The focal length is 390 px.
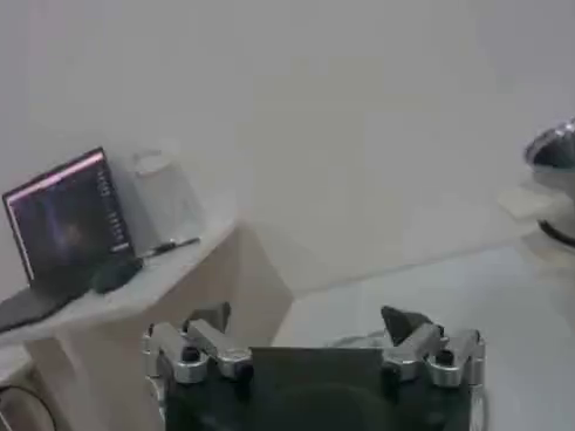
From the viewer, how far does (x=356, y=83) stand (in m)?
0.708

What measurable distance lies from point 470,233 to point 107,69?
0.832m

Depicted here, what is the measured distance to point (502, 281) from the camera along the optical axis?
602 mm

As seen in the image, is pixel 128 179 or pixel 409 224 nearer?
pixel 409 224

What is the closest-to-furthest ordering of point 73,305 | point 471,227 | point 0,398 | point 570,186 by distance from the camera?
point 570,186, point 73,305, point 471,227, point 0,398

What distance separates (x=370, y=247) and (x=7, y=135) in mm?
941

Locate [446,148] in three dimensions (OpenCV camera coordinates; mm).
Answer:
(288, -122, 697)

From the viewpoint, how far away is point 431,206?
73.6cm

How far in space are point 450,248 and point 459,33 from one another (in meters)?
0.384

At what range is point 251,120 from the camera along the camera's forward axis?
2.583 feet

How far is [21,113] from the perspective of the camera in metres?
0.944

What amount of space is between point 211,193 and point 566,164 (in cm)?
64.6

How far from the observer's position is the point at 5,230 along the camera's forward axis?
3.518 ft

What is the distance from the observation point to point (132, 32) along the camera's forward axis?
2.642 ft

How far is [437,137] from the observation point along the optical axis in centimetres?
69.6

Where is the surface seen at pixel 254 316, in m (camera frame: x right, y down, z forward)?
(-0.078, 0.242, 0.925)

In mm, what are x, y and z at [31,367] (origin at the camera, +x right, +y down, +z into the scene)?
(-786, 465, 1174)

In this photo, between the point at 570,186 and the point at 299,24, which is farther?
the point at 299,24

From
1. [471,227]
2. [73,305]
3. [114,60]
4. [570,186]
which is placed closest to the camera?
[570,186]

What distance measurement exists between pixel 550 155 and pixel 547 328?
0.213m

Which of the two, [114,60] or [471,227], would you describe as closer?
[471,227]

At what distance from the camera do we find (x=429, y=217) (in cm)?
74.3

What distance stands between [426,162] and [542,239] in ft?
1.158
